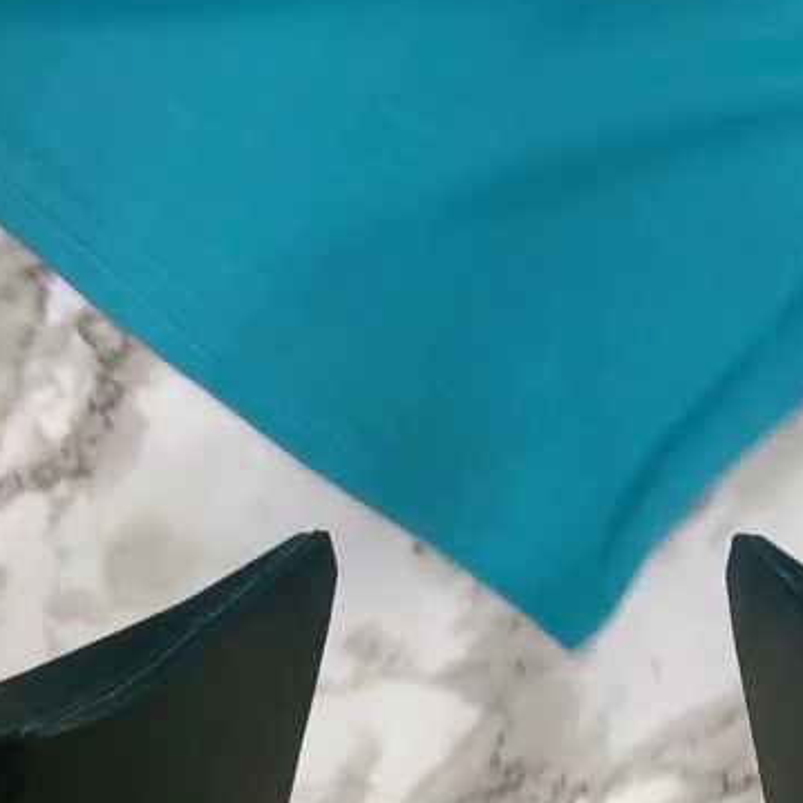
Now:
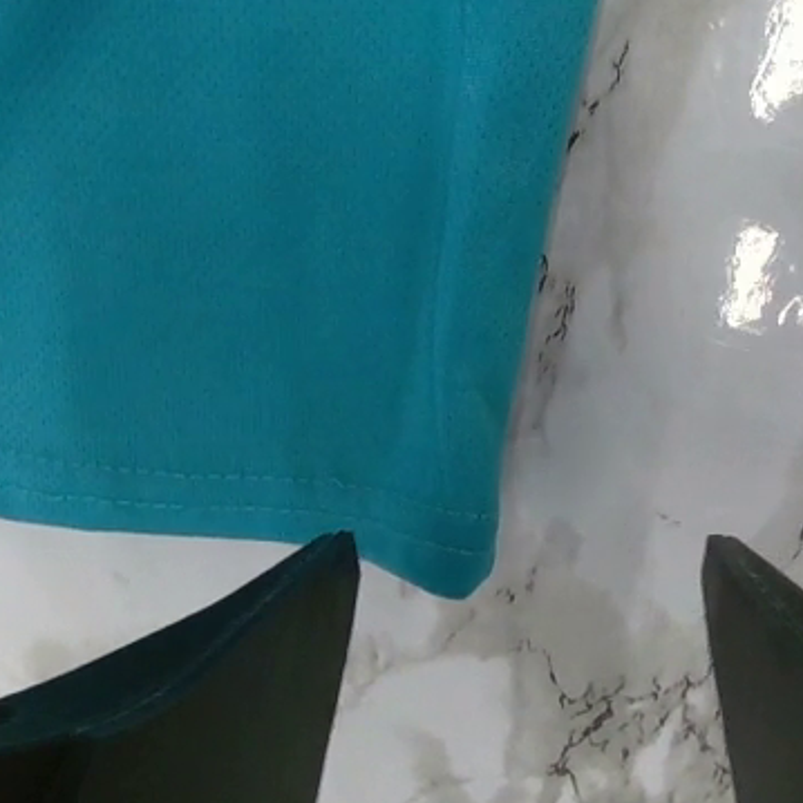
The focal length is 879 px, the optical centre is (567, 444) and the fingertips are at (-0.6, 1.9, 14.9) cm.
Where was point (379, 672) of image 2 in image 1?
[385, 674]
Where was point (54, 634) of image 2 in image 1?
[172, 517]
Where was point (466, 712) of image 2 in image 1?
[420, 736]
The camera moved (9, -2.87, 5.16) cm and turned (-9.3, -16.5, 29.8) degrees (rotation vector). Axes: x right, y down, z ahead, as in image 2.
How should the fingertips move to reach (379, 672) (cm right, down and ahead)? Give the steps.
Match in image 1: (385, 674)
Lens distortion: small
Without the rotation = (385, 674) rotated by (9.3, 16.5, -29.8) degrees = (730, 525)
Disparity in x = 730 - 379 = 351 px
Pixels from centre = 730 - 567 = 163 px
Depth = (focal length * move right - pixels from centre * move ahead) / disparity = (879 * 9 - 163 * 5.16) / 351 = (7911 - 841.08) / 351 = 7069.92 / 351 = 20.1 cm
Right of the camera = (x - centre x) * depth / focal length = (379 - 567) * 20.1 / 879 = -4.3 cm
Down from the camera = (y - centre y) * depth / focal length = (672 - 444) * 20.1 / 879 = 5.2 cm
Offset = (right, down, depth) - fingertips = (-4.3, 5.2, 20.1) - (-0.6, 1.9, 14.9) = (-3.7, 3.3, 5.2) cm
Between the fingers? no
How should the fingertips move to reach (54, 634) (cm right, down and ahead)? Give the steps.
Match in image 1: (172, 517)
Lens distortion: small
Without the rotation = (172, 517) rotated by (9.3, 16.5, -29.8) degrees = (486, 488)
Disparity in x = 486 - 54 = 432 px
Pixels from centre = 486 - 567 = -81 px
Depth = (focal length * move right - pixels from centre * move ahead) / disparity = (879 * 9 - (-81) * 5.16) / 432 = (7911 - (-417.96)) / 432 = 8328.96 / 432 = 19.3 cm
Right of the camera = (x - centre x) * depth / focal length = (54 - 567) * 19.3 / 879 = -11.3 cm
Down from the camera = (y - centre y) * depth / focal length = (634 - 444) * 19.3 / 879 = 4.2 cm
Offset = (right, down, depth) - fingertips = (-11.3, 4.2, 19.3) - (-0.6, 1.9, 14.9) = (-10.7, 2.3, 4.4) cm
Between the fingers? no
